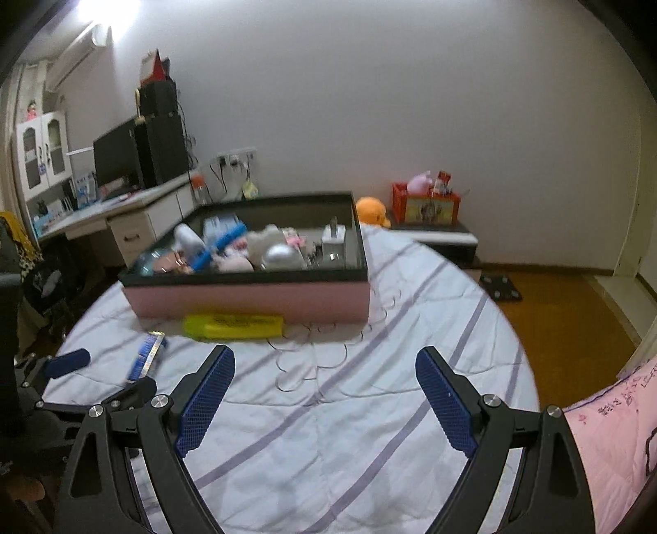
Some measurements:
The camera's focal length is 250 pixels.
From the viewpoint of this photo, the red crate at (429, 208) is 110 cm away.
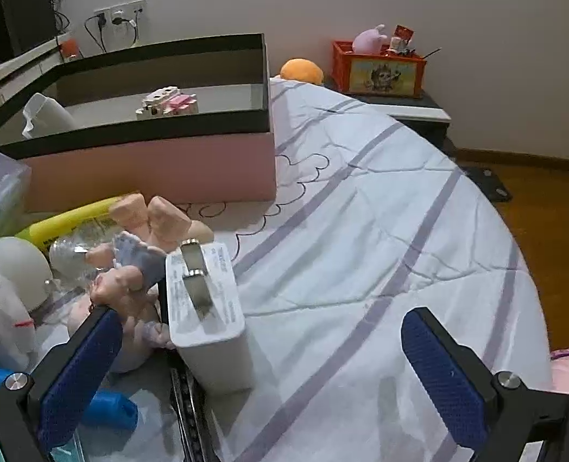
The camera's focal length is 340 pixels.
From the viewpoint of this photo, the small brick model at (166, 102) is 26 cm away.
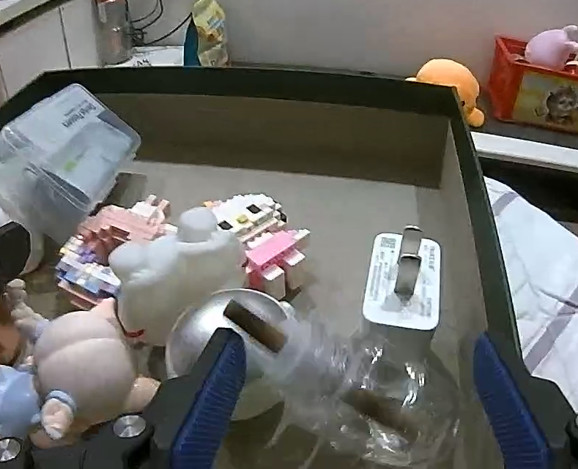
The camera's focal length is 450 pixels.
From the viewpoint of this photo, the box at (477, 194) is 17 cm away.
